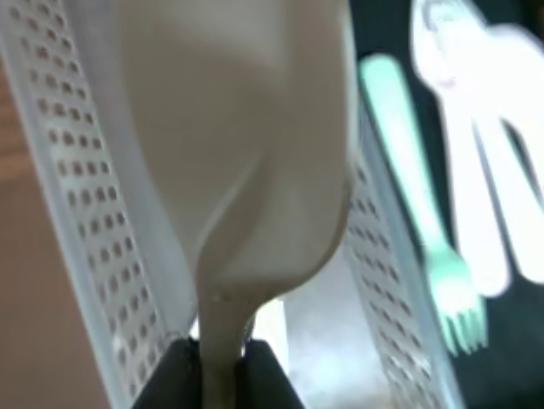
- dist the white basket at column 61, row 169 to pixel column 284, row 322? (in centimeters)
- 14.6cm
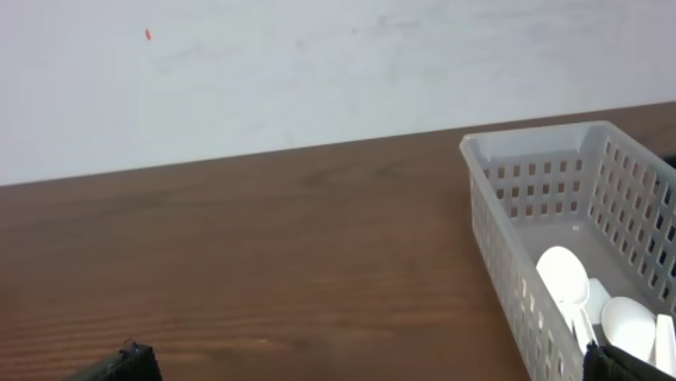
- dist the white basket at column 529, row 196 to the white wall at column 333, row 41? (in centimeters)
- 29.5cm
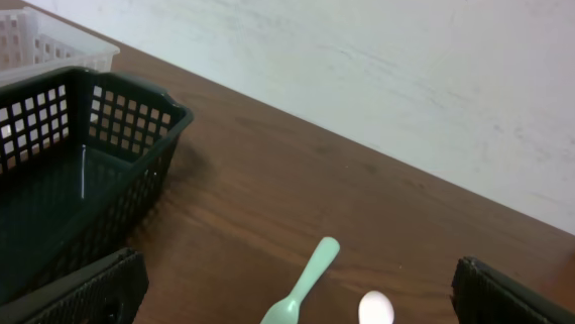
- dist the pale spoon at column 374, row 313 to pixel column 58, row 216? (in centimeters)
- 29.5cm
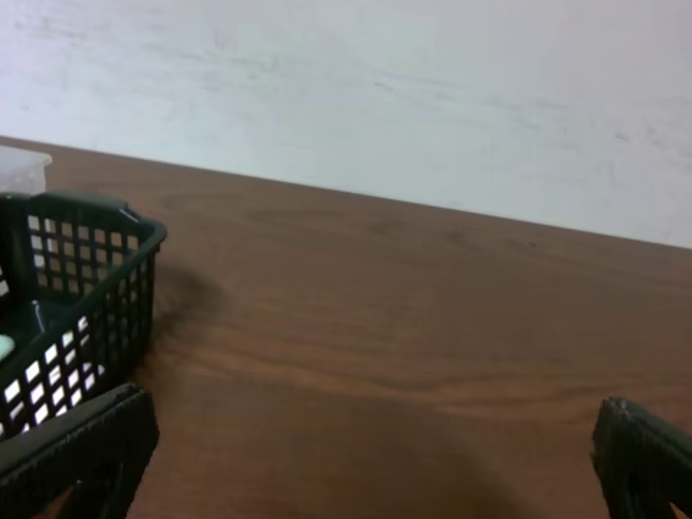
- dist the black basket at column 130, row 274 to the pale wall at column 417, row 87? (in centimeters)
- 39.9cm
